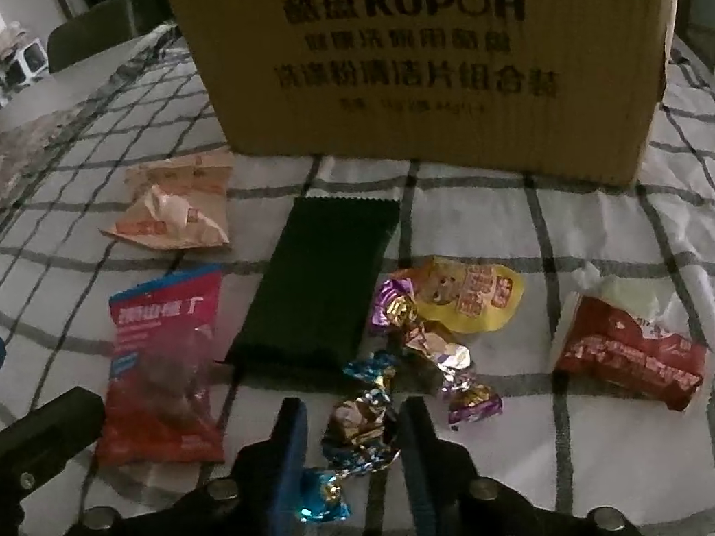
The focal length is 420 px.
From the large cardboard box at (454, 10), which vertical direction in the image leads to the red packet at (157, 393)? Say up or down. down
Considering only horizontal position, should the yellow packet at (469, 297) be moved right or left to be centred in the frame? left
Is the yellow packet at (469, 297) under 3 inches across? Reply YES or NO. YES
